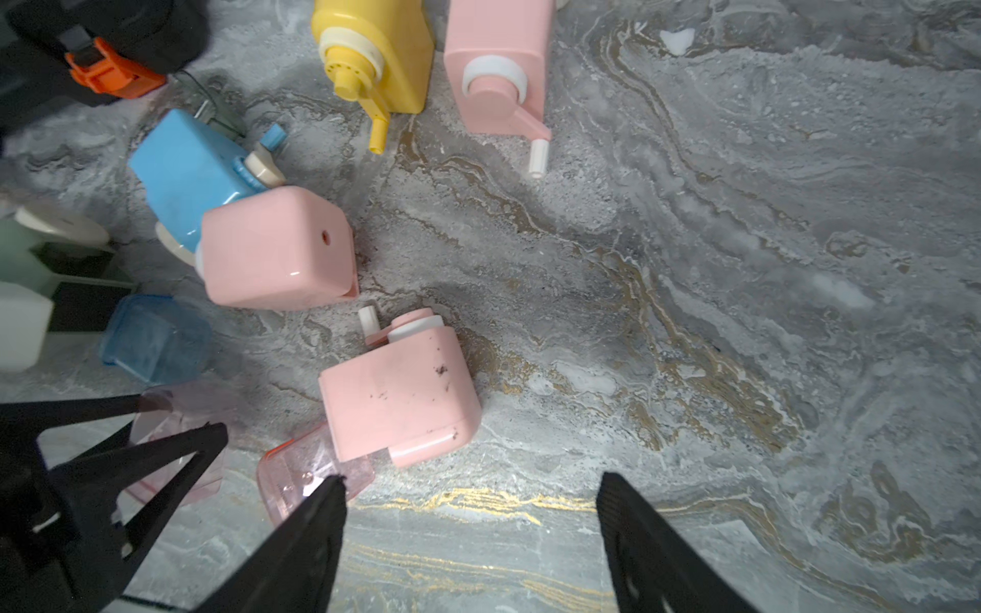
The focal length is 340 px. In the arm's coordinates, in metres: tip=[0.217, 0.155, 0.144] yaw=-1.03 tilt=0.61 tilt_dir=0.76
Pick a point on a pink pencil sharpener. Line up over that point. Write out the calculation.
Pink pencil sharpener: at (398, 387)
Going straight down, the gripper lands at: (507, 409)
Gap right in the picture ≈ -0.056 m
Gap up in the picture ≈ 0.017 m
Picture right, in the arm's axes = (cos(yaw), sin(yaw)) = (cos(-1.03), sin(-1.03)) = (0.515, -0.857)
Picture up, in the arm's axes = (-sin(yaw), cos(yaw)) = (0.857, 0.515)
Move = gap right × picture right + gap up × picture up = -0.056 × (0.515, -0.857) + 0.017 × (0.857, 0.515) = (-0.014, 0.057) m
Target = tip + move = (0.217, 0.155) + (-0.014, 0.057) = (0.203, 0.212) m
Length of the move = √((-0.014)² + 0.057²) = 0.059 m
Already lined up (within 0.02 m)? 0.059 ≥ 0.02, so no
